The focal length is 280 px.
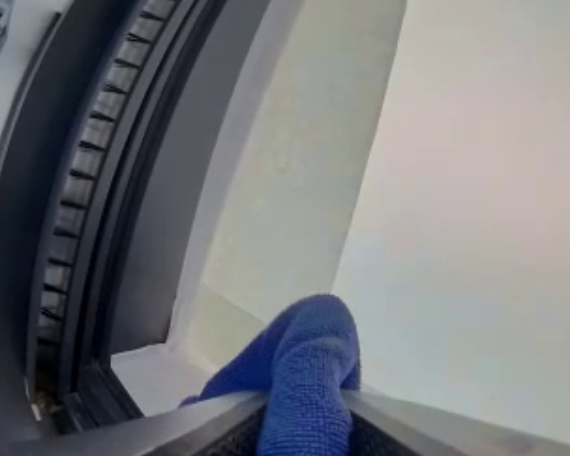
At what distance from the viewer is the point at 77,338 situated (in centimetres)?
12.7

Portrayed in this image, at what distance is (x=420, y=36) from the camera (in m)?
0.127

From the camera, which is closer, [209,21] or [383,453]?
[383,453]

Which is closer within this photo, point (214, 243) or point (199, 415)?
point (199, 415)

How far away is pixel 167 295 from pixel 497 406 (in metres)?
0.174

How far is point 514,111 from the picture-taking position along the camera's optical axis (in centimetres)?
9.7

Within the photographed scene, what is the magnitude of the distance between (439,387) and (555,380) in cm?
4.6

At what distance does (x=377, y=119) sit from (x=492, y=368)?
121mm

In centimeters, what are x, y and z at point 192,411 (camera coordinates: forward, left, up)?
(8.0, 3.1, -6.0)

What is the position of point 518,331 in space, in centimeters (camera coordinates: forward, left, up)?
(8.2, -8.7, -3.7)

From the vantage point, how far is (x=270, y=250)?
15.0cm

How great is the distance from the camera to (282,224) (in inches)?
5.87

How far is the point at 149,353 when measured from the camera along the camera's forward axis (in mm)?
150

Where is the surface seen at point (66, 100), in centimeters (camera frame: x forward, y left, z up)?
(12.7, 11.6, 7.0)

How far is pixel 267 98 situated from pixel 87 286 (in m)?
0.150

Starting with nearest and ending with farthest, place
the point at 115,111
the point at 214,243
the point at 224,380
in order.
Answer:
1. the point at 224,380
2. the point at 115,111
3. the point at 214,243

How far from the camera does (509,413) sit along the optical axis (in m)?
0.076

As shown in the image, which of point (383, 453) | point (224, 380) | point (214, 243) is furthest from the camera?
point (214, 243)

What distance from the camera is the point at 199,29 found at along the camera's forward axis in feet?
0.458

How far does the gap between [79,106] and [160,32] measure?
57mm

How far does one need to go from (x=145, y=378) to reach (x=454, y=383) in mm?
151

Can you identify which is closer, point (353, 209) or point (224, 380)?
point (224, 380)

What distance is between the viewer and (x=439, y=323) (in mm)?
99
